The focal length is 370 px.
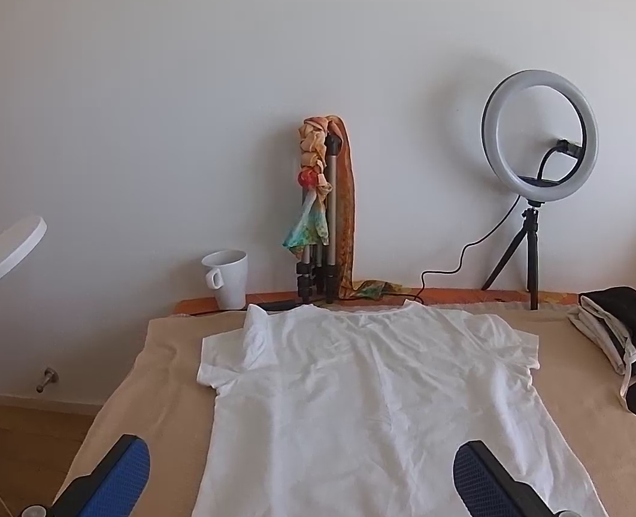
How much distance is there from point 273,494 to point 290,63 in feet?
2.09

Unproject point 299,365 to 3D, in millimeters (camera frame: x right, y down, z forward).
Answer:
(-24, 140, 465)

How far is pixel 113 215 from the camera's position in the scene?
0.66 metres

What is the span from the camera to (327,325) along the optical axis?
0.56 meters

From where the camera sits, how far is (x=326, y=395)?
1.351 feet

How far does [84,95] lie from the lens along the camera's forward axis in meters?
0.57

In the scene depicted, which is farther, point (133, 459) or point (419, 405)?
point (419, 405)

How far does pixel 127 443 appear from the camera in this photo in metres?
0.09

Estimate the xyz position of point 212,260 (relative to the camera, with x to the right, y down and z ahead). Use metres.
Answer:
(-0.195, 0.001, 0.665)

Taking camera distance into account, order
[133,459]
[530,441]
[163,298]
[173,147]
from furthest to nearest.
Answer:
[163,298], [173,147], [530,441], [133,459]

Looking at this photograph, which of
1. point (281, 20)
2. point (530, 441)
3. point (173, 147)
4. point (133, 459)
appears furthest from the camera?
point (173, 147)

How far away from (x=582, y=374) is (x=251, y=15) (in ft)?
2.62

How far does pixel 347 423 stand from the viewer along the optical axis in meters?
0.37

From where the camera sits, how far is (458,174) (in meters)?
0.66

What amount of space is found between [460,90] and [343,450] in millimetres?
630

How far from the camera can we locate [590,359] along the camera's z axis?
468mm

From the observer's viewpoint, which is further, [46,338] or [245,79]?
[46,338]

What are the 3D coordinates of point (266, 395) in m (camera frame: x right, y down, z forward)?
(-0.060, 0.160, 0.406)

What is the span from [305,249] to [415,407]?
344mm

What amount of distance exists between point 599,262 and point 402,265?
54.0 cm

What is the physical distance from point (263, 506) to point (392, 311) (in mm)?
404

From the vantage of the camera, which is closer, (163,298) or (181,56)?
(181,56)

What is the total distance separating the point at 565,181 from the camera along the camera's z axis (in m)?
0.59
